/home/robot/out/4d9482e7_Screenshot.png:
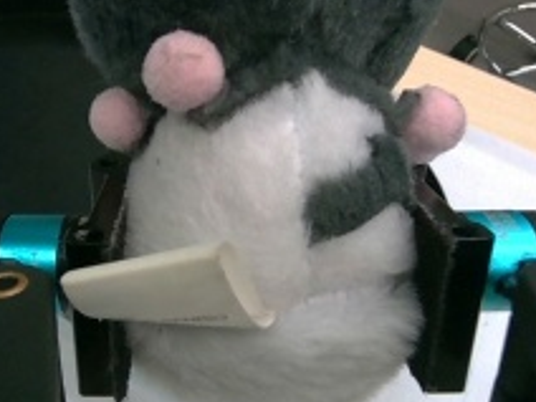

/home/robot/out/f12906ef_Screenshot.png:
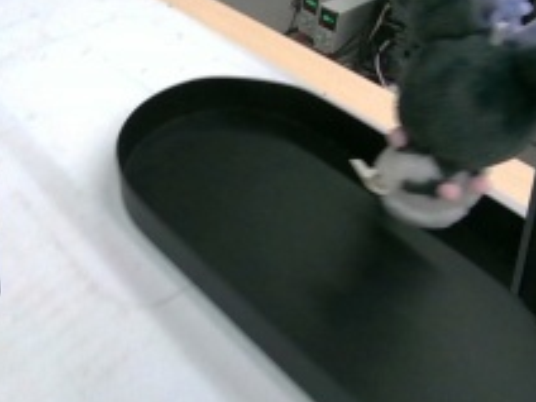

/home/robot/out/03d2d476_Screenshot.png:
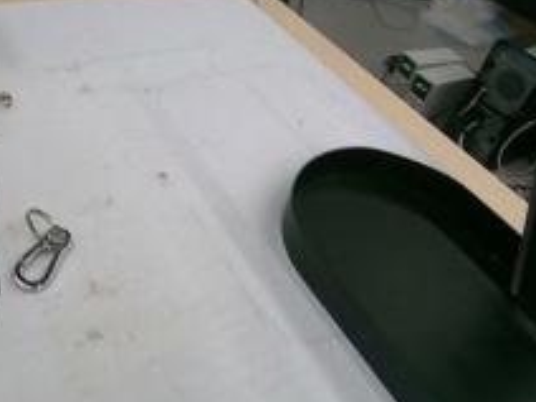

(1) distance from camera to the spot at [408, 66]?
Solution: Depth: 72.8 in.
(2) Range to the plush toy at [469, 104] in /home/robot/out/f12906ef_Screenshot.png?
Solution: The camera is 9.6 in from the plush toy at [469, 104] in /home/robot/out/f12906ef_Screenshot.png.
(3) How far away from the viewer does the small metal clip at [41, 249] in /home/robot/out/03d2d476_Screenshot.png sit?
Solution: I'd estimate 13.1 in.
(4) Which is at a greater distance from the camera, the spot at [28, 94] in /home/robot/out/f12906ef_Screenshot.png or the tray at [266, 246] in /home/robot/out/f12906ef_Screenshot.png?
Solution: My answer is the spot at [28, 94] in /home/robot/out/f12906ef_Screenshot.png.
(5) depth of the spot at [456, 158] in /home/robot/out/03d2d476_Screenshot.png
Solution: It's 22.3 in away.
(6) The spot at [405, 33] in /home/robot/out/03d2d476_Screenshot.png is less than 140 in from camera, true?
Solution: Yep
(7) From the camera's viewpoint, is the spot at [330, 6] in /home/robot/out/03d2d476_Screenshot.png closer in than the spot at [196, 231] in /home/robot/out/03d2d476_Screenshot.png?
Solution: Nope
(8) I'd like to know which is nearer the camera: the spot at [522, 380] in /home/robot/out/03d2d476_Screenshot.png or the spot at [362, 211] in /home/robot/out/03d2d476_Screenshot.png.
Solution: That would be the spot at [522, 380] in /home/robot/out/03d2d476_Screenshot.png.
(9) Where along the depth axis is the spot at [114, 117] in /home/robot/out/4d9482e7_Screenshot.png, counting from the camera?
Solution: It's roughly 3.3 in from the lens.
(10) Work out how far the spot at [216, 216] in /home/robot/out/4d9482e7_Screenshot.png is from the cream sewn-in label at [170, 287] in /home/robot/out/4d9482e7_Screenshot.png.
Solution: Estimated: 0.5 in.
